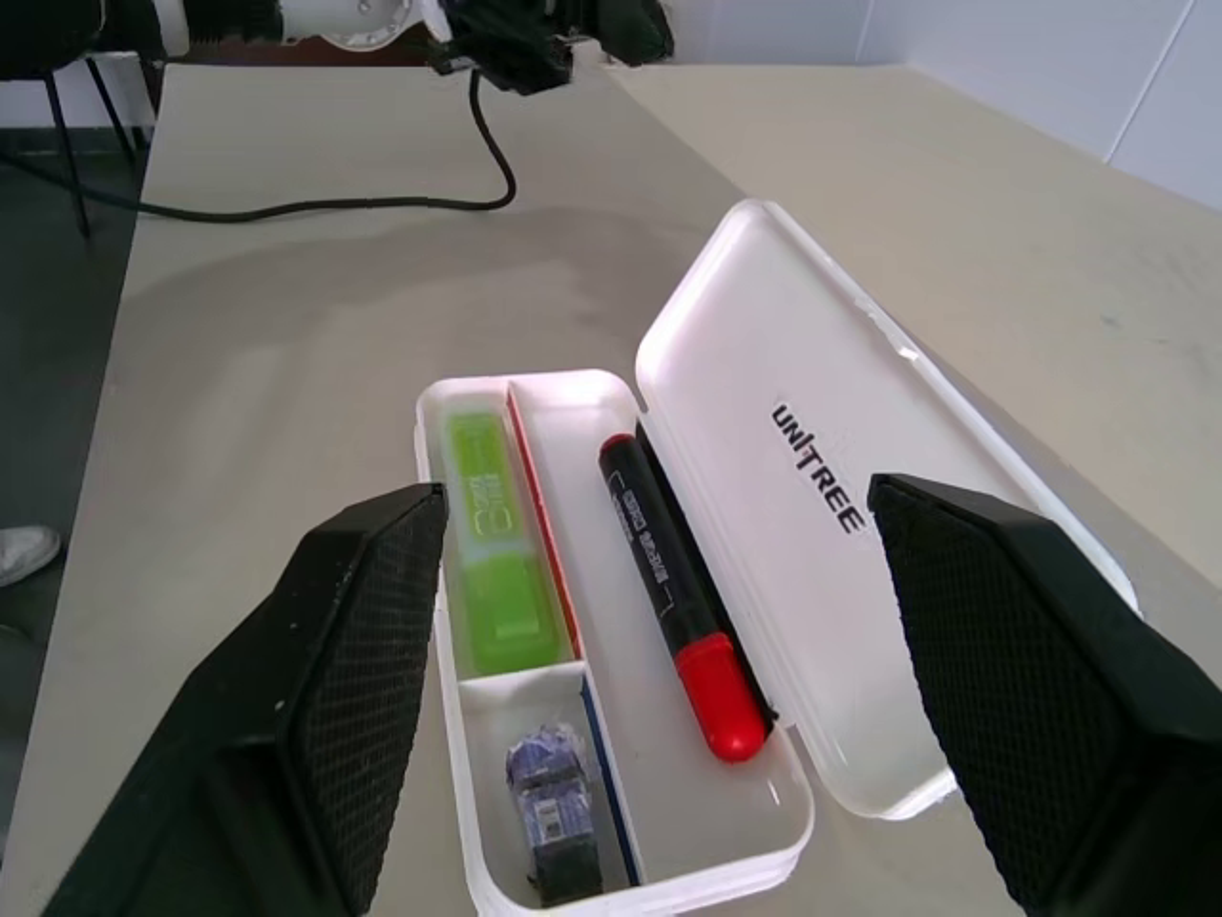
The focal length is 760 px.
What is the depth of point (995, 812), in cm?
7.3
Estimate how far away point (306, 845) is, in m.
0.061
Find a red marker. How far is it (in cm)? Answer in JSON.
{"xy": [669, 575], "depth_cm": 23.7}
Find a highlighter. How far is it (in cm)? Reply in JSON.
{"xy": [493, 556], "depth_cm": 24.1}
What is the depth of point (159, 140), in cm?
48.0
